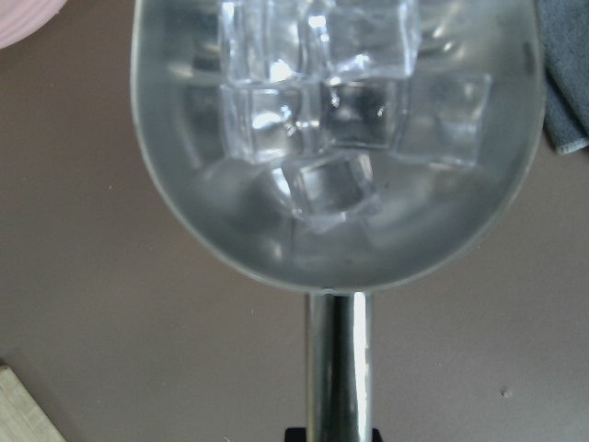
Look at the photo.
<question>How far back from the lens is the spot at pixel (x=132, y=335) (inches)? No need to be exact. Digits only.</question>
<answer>11</answer>
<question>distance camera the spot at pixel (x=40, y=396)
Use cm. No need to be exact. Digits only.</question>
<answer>28</answer>
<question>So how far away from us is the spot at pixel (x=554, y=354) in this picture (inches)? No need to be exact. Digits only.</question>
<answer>11</answer>
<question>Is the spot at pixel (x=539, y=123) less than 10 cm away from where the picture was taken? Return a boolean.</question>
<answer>false</answer>
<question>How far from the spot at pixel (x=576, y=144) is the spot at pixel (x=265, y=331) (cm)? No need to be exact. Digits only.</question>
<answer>24</answer>
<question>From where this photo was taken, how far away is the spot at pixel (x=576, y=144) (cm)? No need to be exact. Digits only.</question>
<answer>28</answer>
